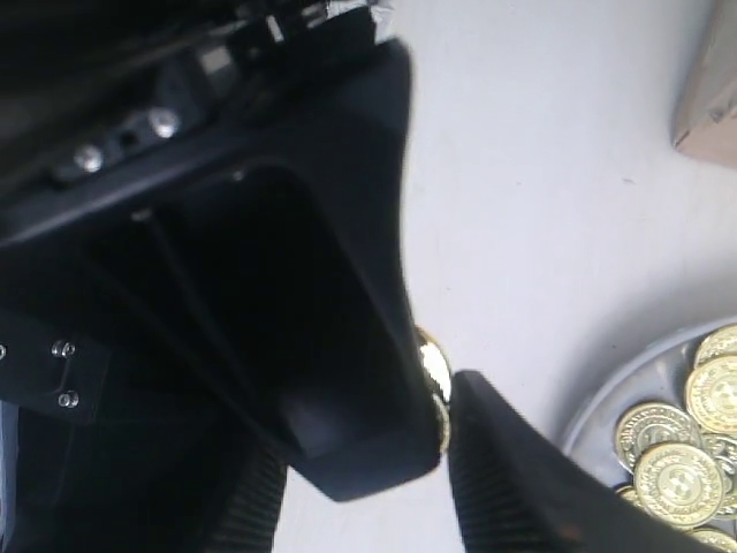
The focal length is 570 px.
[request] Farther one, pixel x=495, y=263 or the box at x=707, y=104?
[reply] pixel x=495, y=263
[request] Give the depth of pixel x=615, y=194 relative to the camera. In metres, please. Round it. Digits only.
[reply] 0.26
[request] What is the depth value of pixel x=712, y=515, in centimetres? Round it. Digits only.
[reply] 23
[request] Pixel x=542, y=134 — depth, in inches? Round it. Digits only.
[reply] 11
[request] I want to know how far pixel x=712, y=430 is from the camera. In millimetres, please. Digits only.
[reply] 237
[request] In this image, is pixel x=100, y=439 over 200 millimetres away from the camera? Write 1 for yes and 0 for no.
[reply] 1
